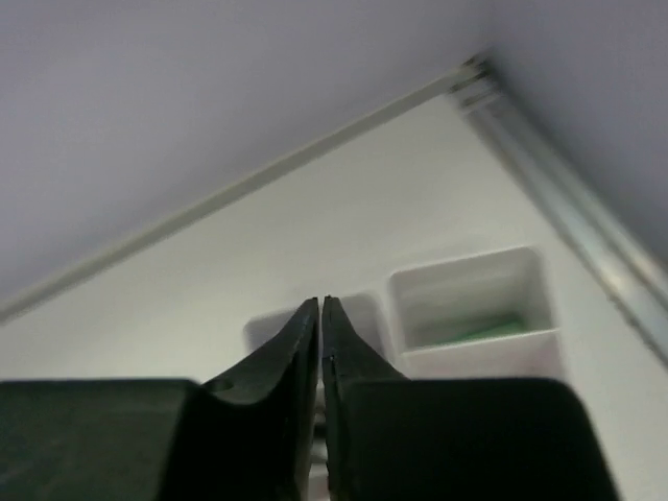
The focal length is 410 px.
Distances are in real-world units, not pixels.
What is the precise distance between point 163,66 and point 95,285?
0.292 m

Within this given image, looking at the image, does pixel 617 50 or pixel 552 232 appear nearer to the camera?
pixel 617 50

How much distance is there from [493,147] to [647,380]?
250 mm

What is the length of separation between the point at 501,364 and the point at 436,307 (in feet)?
0.188

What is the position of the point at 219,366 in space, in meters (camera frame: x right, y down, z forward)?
(-0.118, 0.115, 0.418)

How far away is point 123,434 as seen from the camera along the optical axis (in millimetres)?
32

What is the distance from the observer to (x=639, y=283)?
0.348 metres

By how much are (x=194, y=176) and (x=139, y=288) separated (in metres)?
0.152

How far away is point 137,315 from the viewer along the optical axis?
1.570ft

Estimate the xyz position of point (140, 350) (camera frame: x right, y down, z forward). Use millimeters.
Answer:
(-218, 108, 456)

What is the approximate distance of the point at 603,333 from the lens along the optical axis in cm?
32.7

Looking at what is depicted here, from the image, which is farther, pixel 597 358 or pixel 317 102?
pixel 317 102

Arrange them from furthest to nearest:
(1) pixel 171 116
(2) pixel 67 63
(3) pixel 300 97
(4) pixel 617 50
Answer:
(3) pixel 300 97 → (1) pixel 171 116 → (2) pixel 67 63 → (4) pixel 617 50

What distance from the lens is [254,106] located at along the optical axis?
46.1cm

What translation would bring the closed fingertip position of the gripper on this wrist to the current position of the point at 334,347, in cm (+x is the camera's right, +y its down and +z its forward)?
(0.5, 0.3, -5.3)

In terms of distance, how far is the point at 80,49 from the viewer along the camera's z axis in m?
0.357

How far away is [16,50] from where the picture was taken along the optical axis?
34.2cm

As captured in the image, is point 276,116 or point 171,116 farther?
point 276,116

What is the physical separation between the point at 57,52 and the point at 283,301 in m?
0.300

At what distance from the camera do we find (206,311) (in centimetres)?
45.3

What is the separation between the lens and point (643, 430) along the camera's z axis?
0.293 metres

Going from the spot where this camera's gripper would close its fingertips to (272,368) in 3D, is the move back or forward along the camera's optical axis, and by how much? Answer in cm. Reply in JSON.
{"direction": "back", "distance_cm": 6.5}

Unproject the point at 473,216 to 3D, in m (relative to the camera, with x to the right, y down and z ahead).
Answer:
(0.135, -0.036, 0.405)

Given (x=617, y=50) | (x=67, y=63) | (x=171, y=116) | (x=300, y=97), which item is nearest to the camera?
(x=617, y=50)

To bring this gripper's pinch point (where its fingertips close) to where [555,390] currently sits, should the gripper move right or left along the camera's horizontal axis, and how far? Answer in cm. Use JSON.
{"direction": "right", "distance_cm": 2.4}

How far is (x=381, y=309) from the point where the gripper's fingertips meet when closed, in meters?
0.112

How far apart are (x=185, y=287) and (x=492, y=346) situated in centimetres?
35.2
